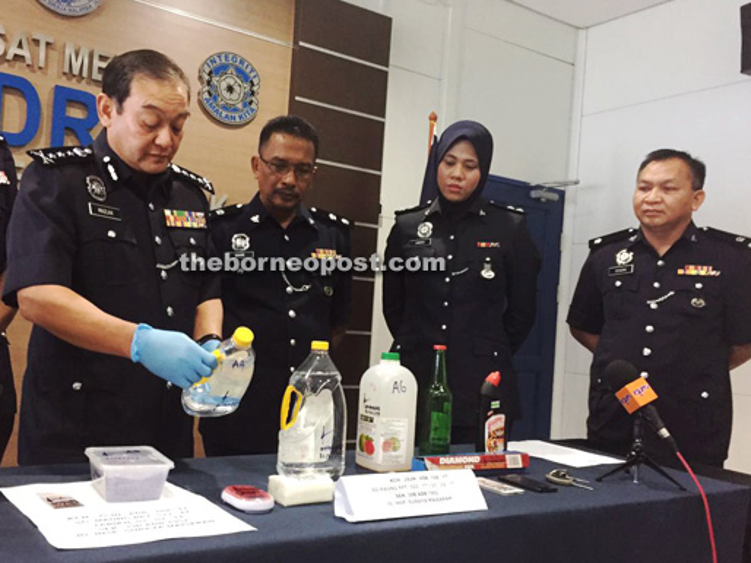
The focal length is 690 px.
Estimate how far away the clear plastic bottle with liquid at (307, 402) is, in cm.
130.8
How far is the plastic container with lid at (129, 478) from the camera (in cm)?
109.6
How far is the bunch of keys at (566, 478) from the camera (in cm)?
149.4
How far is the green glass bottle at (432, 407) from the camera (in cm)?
160.9
